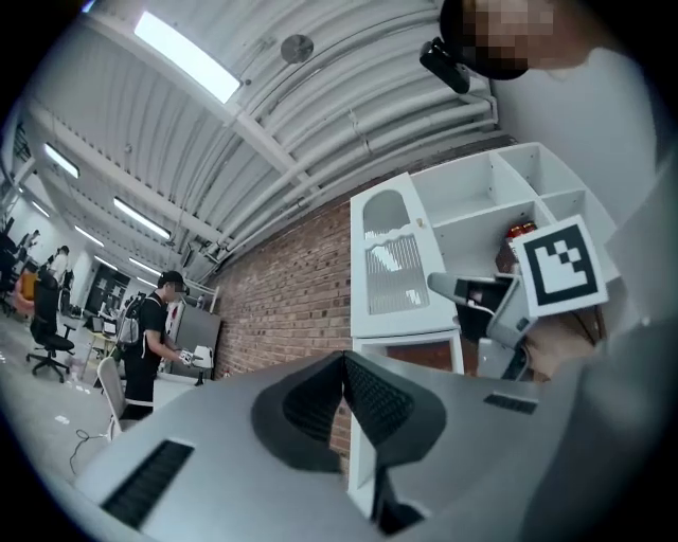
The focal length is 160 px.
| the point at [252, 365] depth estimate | 1.17 m. |
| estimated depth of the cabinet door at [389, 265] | 0.52 m. |
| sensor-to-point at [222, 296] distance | 2.24 m. |
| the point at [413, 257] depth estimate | 0.48 m. |
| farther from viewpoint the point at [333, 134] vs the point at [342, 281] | The point at [333, 134]. |
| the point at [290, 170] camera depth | 1.23 m. |
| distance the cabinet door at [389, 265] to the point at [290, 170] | 1.25 m. |
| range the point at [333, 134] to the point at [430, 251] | 1.51 m. |
